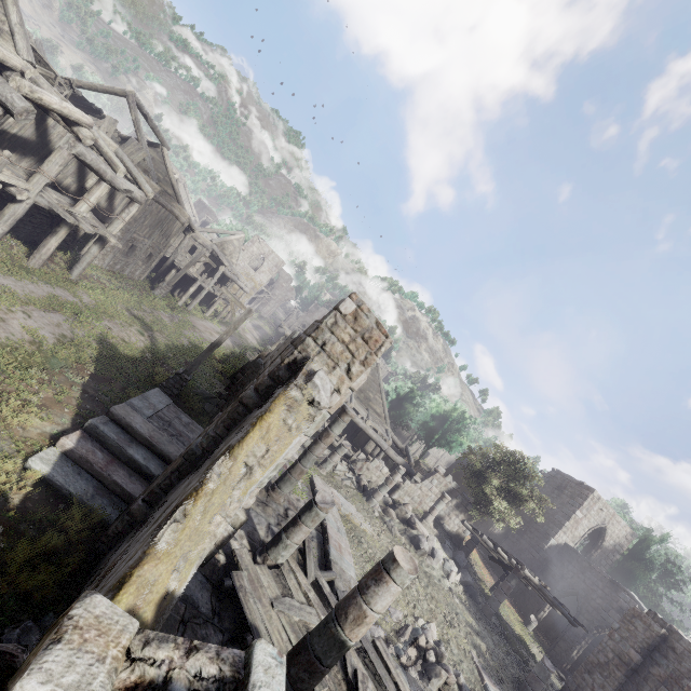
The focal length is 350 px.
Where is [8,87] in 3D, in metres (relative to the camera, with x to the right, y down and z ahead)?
(-8.95, -6.83, 9.16)

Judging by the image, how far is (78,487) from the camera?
721 centimetres

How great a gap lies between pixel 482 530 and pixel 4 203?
127 ft

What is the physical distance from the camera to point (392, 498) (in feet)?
74.7

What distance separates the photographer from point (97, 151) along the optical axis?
14891mm

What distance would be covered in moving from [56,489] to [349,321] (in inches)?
268

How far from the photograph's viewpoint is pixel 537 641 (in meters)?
22.6

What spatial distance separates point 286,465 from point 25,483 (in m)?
10.4

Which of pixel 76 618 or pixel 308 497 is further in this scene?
pixel 308 497

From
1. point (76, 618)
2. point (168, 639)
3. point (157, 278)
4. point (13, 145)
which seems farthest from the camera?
point (157, 278)

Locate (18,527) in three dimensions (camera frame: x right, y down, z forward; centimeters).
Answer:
(-562, 313, 595)

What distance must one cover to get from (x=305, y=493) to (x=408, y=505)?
10.3 meters

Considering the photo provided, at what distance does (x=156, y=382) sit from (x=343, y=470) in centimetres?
1199

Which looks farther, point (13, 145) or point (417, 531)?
point (417, 531)

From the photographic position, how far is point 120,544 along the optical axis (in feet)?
19.4

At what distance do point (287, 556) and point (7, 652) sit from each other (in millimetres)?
5151

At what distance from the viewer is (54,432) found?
8023 millimetres

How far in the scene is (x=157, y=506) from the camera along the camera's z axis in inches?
240

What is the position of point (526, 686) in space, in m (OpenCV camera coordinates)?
(7.49, 14.11, 14.31)

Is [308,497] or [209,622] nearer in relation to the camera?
[209,622]

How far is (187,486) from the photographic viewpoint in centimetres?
536

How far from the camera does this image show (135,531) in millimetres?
5762

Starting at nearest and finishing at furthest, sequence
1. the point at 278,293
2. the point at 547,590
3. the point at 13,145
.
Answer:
the point at 13,145 < the point at 547,590 < the point at 278,293
